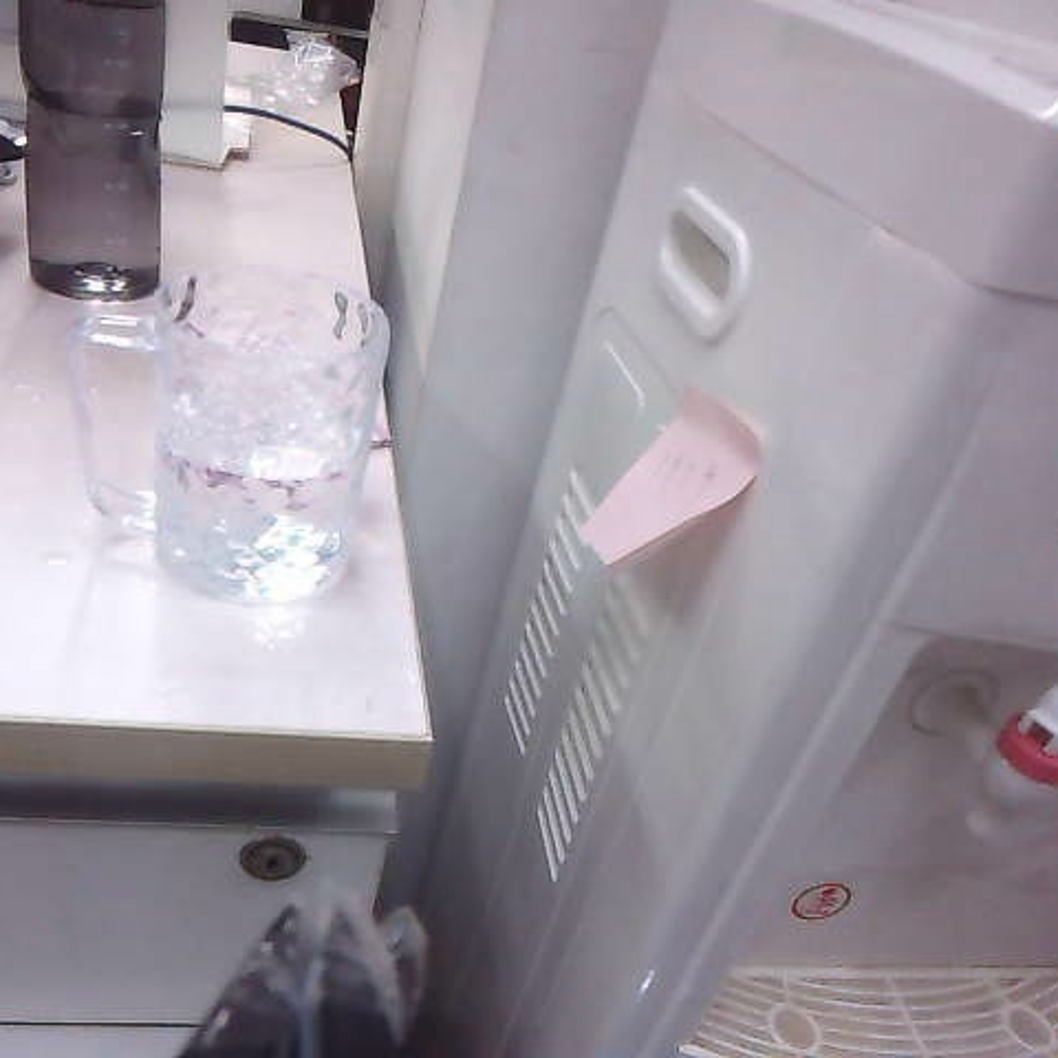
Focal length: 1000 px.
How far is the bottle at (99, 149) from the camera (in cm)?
50.8
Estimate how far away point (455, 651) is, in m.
0.690
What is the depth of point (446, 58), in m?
0.607
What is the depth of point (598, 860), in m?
0.462
